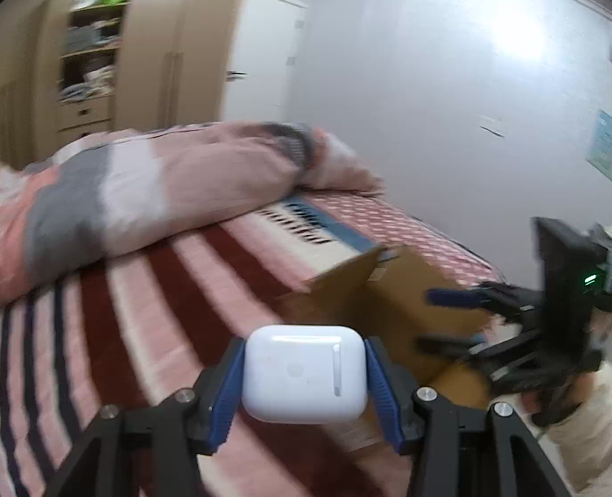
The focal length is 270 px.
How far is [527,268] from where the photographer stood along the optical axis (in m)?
1.416

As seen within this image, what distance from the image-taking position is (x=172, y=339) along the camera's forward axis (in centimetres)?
33.2

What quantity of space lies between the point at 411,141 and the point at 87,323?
7.191ft

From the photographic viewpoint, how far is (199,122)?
1.853 m

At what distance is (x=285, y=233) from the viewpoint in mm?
645

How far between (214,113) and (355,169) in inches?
61.91

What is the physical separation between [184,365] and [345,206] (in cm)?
68.4

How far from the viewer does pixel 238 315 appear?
1.293ft

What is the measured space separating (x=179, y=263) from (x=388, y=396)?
1.602 feet

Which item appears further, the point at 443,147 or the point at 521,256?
the point at 443,147

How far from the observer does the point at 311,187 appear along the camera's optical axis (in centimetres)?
89.5

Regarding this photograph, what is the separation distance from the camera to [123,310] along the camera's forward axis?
0.356 m

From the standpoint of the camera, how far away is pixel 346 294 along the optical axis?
11.98 inches

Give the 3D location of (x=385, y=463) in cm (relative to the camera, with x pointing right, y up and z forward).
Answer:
(9.8, -25.7, 24.1)

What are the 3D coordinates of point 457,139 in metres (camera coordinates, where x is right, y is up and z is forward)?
(1.078, 0.801, 1.619)

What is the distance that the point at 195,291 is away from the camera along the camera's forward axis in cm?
42.1

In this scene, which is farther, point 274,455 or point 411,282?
point 411,282

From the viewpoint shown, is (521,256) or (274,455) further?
(521,256)

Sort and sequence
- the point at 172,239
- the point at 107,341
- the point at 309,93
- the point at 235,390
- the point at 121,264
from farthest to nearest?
the point at 309,93
the point at 172,239
the point at 121,264
the point at 107,341
the point at 235,390

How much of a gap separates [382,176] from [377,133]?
378 millimetres

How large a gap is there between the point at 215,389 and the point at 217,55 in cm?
226.6

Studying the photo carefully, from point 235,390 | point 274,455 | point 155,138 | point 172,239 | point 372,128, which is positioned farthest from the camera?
point 372,128

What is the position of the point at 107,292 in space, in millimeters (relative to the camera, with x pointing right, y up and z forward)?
(-349, -70, 380)
